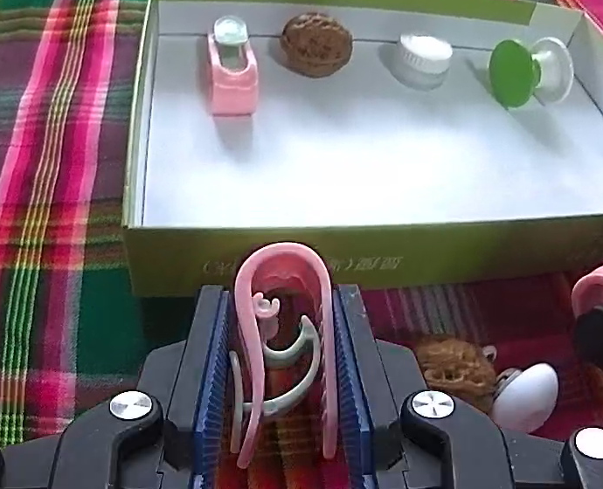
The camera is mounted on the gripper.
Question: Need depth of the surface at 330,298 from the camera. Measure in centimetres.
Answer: Approximately 11.6 centimetres.

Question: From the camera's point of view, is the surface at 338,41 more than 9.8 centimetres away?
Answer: Yes.

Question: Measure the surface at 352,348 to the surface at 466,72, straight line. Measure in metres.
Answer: Approximately 0.207 metres.

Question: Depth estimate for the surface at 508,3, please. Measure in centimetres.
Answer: Approximately 25.1 centimetres.

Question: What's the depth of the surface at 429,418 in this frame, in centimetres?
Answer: Approximately 8.1 centimetres.

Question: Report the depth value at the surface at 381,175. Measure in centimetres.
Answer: Approximately 20.8 centimetres.

